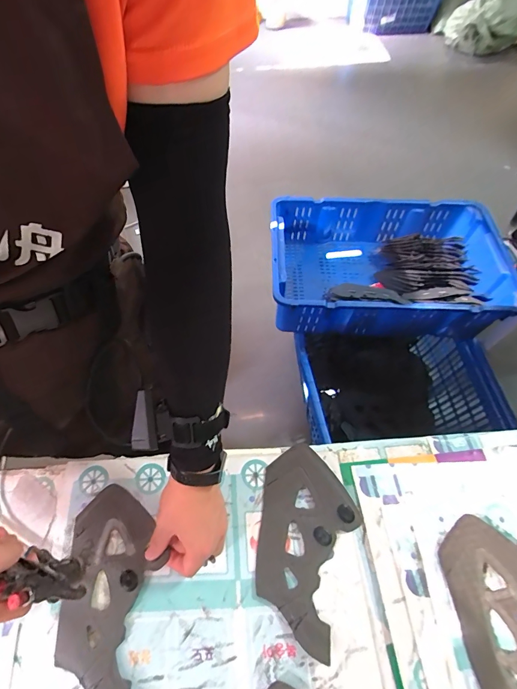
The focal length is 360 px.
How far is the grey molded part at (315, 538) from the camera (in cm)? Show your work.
Edges: (321, 458), (301, 647)
Actual span ~ 24.3 cm
Span in pixels = sqrt((321 - 301)**2 + (647 - 458)**2) = 190 px
Depth = focal length * actual span / span in pixels = 360 * 24.3 / 190 = 46.0 cm
